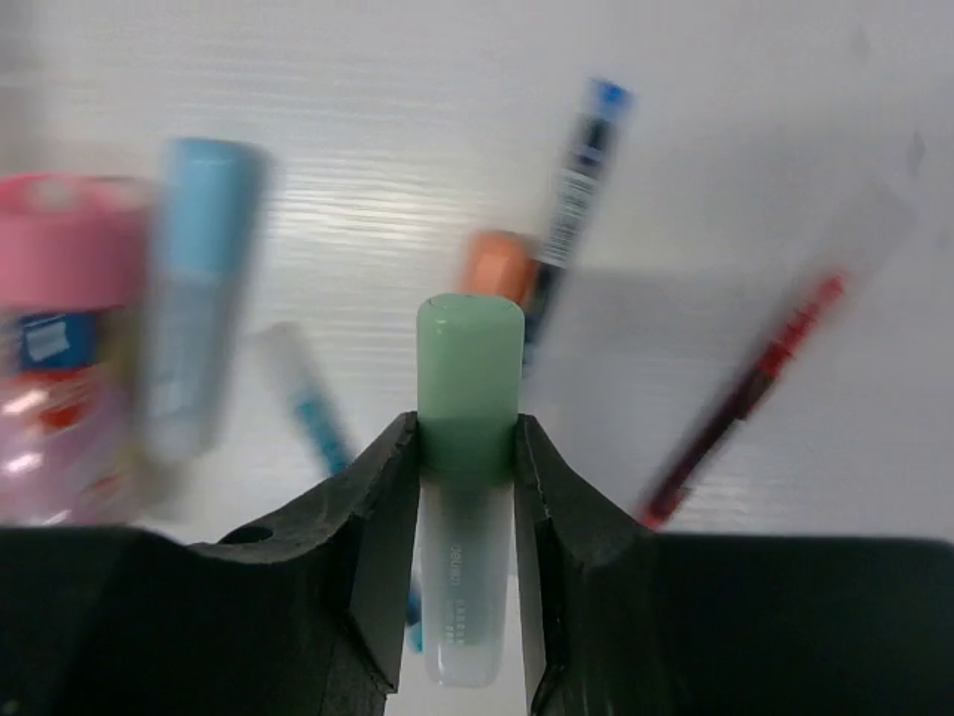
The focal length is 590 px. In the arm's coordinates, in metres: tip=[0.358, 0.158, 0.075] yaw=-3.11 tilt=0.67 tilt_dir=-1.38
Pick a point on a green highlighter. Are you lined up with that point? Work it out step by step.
Green highlighter: pixel (470, 360)
Going straight down, the gripper lands at: (467, 428)
Gap right in the picture ≈ 0.004 m
Gap up in the picture ≈ 0.021 m
Picture right, in the arm's axes = (cos(yaw), sin(yaw)) = (cos(-3.11), sin(-3.11)) = (-1.000, -0.032)
Picture up, in the arm's axes = (-sin(yaw), cos(yaw)) = (0.032, -1.000)
Move = gap right × picture right + gap up × picture up = 0.004 × (-1.000, -0.032) + 0.021 × (0.032, -1.000) = (-0.003, -0.021) m
New position = tip + move = (0.358, 0.158) + (-0.003, -0.021) = (0.355, 0.137) m
Length of the move = √((-0.003)² + (-0.021)²) = 0.021 m
Lined up (within 0.02 m)? 0.021 ≥ 0.02, so no
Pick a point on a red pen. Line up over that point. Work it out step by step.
Red pen: pixel (746, 396)
Going straight down, the gripper lands at: (467, 428)
Gap right in the picture ≈ 0.086 m
Gap up in the picture ≈ -0.005 m, after correcting for the viewing angle (in raw pixels, the point is above the landing spot)
Picture right, in the arm's axes = (cos(yaw), sin(yaw)) = (cos(-3.11), sin(-3.11)) = (-1.000, -0.032)
Picture up, in the arm's axes = (-sin(yaw), cos(yaw)) = (0.032, -1.000)
Move = gap right × picture right + gap up × picture up = 0.086 × (-1.000, -0.032) + (-0.005) × (0.032, -1.000) = (-0.086, 0.002) m
New position = tip + move = (0.358, 0.158) + (-0.086, 0.002) = (0.272, 0.160) m
Length of the move = √((-0.086)² + 0.002²) = 0.086 m
Already lined up (within 0.02 m)? 0.086 ≥ 0.02, so no
